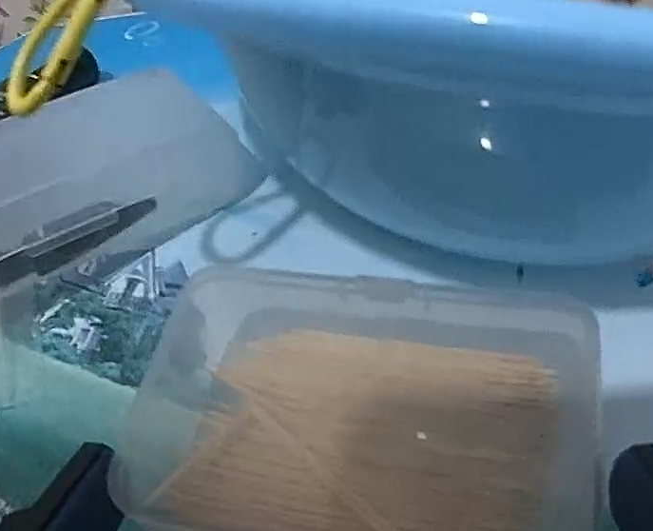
Q1. What's the range from the camera to pixel (430, 462)? Answer in a sentence.
A1. That's 4.6 inches.

Q2. What's the camera's distance to pixel (142, 252)? Answer in a sentence.
A2. Its depth is about 7.2 inches.

Q3. What's the depth to pixel (227, 317)? Tell me briefly.
A3. Somewhere near 6.0 inches.

Q4. What is the distance between the camera and pixel (561, 265)? Tell me briefly.
A4. 5.6 inches, roughly.

Q5. Distance of pixel (525, 494) relative to pixel (40, 171)? Tell me briefly.
A5. Roughly 6.0 inches.

